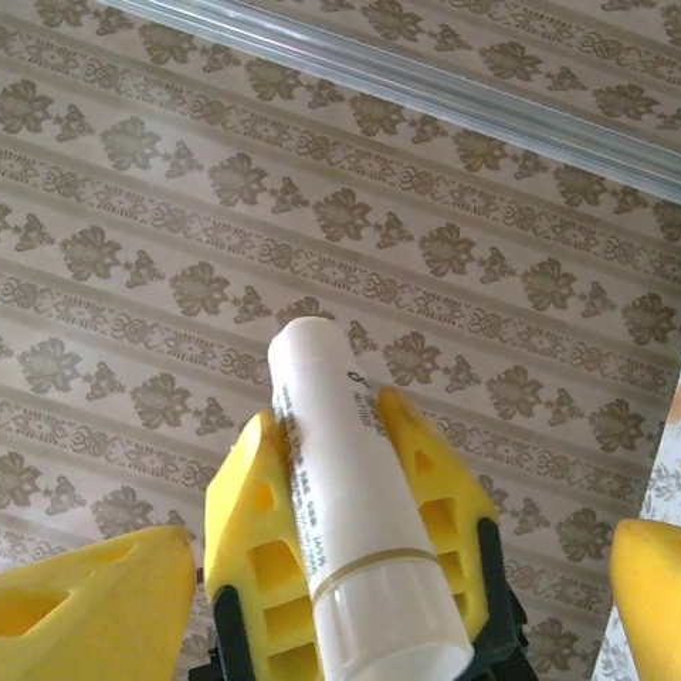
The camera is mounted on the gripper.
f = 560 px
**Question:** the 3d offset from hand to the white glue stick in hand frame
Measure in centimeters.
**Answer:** Left 0.3 centimeters, down 0.7 centimeters, back 0.8 centimeters

